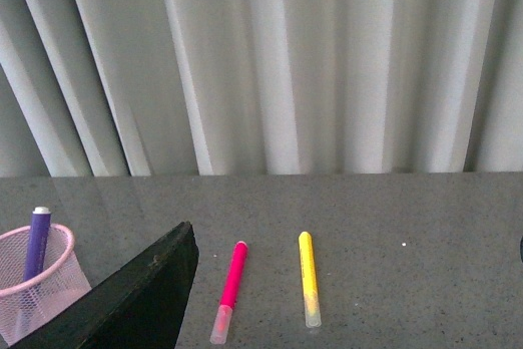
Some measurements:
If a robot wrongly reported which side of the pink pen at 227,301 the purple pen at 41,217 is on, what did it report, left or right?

Right

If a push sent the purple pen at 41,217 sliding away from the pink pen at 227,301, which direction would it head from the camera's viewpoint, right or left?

Left

